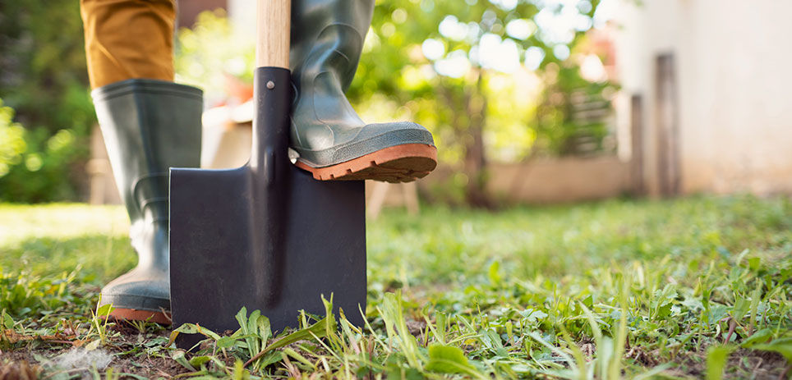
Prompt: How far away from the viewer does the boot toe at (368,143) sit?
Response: 28.2 inches

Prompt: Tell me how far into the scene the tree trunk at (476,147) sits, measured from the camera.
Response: 148.8 inches

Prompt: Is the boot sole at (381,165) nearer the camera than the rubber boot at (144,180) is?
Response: yes

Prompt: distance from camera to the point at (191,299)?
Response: 29.8 inches

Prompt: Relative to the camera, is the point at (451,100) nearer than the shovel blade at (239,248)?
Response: no

